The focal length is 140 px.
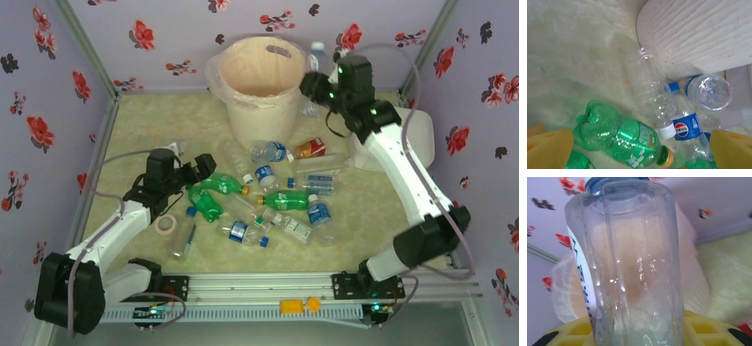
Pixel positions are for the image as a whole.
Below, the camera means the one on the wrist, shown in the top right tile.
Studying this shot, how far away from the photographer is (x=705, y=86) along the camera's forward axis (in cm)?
22.4

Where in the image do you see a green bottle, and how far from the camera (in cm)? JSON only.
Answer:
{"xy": [622, 137], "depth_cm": 16.9}

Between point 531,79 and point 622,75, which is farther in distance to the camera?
point 622,75

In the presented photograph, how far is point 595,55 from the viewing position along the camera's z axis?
0.24 metres

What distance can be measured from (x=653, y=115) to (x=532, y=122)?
0.17 metres

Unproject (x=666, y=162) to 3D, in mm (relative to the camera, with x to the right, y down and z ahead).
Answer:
(43, 121, 214)

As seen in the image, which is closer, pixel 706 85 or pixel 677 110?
pixel 706 85

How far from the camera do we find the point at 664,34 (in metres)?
0.25

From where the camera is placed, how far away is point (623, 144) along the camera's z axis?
169mm

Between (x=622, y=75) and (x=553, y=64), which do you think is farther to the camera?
(x=622, y=75)

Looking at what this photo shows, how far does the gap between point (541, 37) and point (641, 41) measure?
0.595 feet

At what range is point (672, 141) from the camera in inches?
11.59

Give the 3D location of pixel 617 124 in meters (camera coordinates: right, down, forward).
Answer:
(-0.027, 0.050, 0.171)

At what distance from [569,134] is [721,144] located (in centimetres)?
9.6

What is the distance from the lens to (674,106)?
0.24 metres

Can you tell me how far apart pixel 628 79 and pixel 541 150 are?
20.3 cm

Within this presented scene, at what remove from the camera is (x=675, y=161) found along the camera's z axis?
281 mm

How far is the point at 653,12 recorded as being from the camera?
0.27 m
